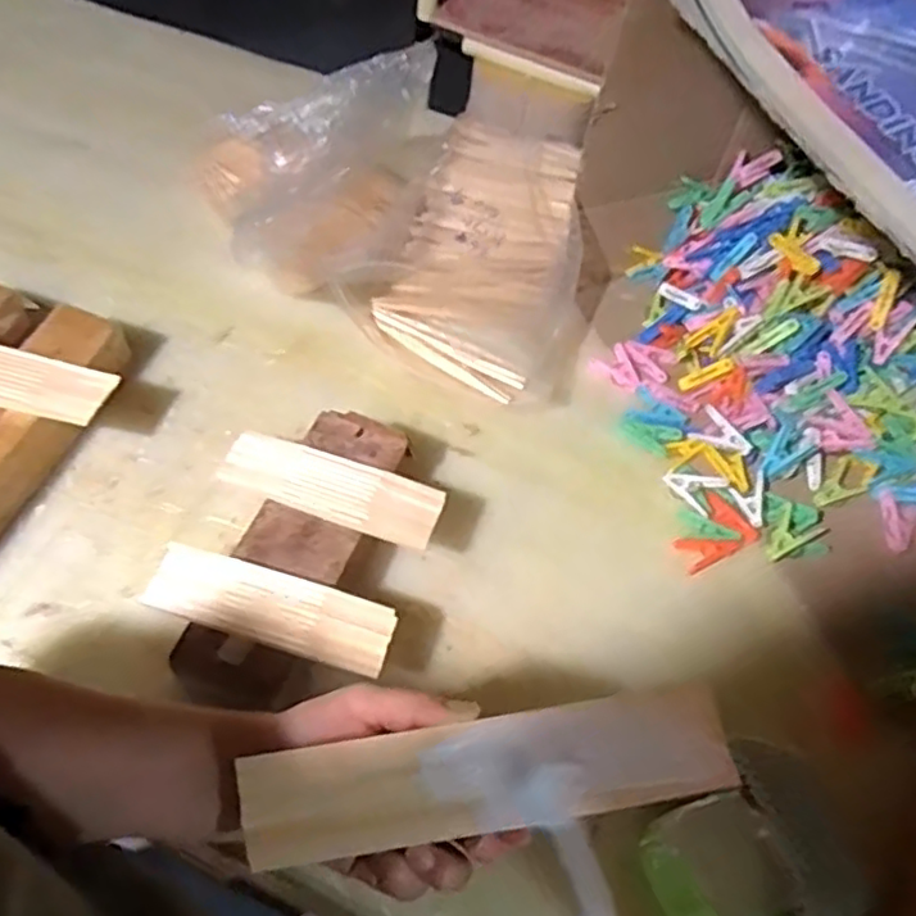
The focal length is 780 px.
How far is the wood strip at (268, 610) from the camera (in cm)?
55.9
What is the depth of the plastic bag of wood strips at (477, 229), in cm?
81.2
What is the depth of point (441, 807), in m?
0.369
